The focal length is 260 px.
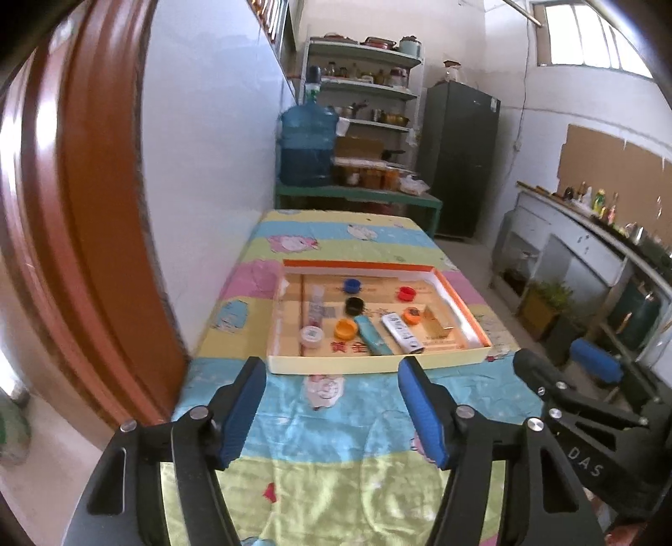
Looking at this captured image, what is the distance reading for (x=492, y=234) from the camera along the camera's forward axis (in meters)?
2.087

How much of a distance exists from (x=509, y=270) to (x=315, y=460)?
1.756m

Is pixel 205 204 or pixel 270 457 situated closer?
pixel 270 457

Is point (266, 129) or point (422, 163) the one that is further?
point (422, 163)

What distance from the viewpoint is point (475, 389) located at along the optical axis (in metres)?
0.285

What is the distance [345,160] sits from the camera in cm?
111.9

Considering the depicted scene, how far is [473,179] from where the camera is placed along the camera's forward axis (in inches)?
75.00

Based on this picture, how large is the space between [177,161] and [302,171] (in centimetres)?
95.4

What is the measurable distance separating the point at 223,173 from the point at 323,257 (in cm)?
26.9

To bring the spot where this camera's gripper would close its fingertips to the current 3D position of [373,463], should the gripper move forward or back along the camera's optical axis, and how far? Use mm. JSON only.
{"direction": "forward", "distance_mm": 78}

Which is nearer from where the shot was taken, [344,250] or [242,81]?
[242,81]

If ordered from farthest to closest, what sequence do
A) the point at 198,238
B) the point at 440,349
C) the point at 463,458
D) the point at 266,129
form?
1. the point at 266,129
2. the point at 440,349
3. the point at 198,238
4. the point at 463,458

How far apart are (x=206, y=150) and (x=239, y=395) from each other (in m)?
0.351

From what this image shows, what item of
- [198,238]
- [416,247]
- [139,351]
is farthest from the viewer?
[416,247]

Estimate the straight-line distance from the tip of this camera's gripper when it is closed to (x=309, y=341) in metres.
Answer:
0.198

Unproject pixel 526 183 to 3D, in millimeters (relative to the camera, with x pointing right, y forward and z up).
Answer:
(1641, 1569, 929)

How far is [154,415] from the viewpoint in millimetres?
216

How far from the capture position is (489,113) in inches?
58.53

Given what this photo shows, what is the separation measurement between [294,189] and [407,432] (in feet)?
3.546

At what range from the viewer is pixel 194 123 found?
23.6 cm

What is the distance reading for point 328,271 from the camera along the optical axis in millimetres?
474

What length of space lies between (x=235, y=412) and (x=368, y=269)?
1.384ft

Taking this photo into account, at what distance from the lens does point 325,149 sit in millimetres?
1057

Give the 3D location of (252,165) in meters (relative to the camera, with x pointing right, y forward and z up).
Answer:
(-0.210, 0.596, 0.335)

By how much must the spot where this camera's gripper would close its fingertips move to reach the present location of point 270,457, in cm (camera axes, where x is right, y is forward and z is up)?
(-5.9, 7.5, -12.2)

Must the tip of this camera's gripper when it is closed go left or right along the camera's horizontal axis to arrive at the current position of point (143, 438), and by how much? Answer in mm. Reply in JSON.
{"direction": "left", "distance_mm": 65}

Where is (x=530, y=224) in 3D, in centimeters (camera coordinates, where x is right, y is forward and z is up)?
(115.8, 114.3, 40.6)
